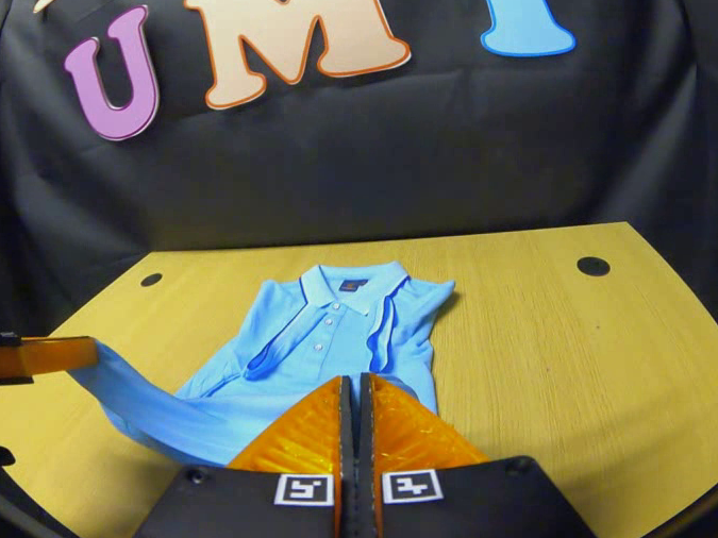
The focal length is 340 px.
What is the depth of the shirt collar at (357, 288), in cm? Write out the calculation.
True span ≈ 13.9 cm
Endpoints: (304, 291), (397, 287)
Apparent span = √((397 − 304)² + (291 − 287)²) = 93 px
Distance from the camera = focal length × true span ÷ apparent span = 340 × 13.9 ÷ 93 = 50.8 cm
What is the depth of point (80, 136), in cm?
48.8
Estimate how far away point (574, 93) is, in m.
0.440
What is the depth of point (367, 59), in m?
0.468
